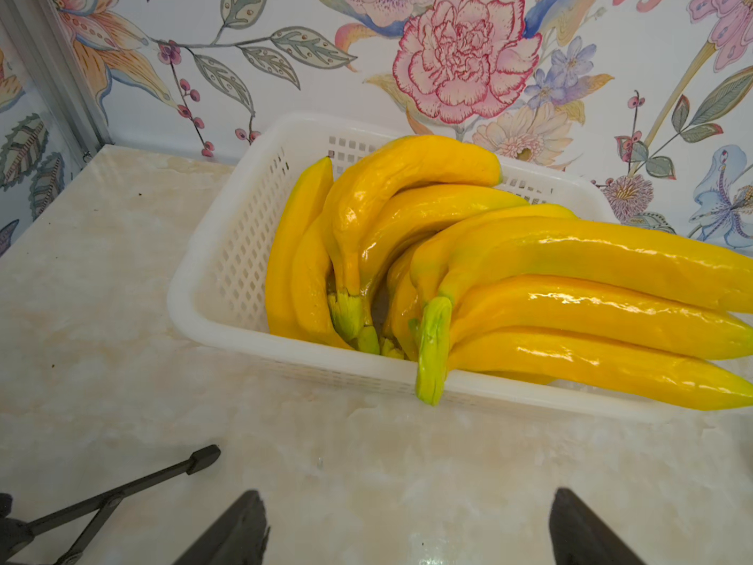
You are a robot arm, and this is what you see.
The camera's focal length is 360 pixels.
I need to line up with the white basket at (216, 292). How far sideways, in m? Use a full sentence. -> Measured sideways from the fingers, the position of the white basket at (216, 292) is 0.133 m left.
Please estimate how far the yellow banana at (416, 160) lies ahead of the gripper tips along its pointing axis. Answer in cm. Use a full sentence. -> The remaining forward travel before the fingers are even with the yellow banana at (416, 160) is 21.0 cm.
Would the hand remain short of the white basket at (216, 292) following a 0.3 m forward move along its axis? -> nope
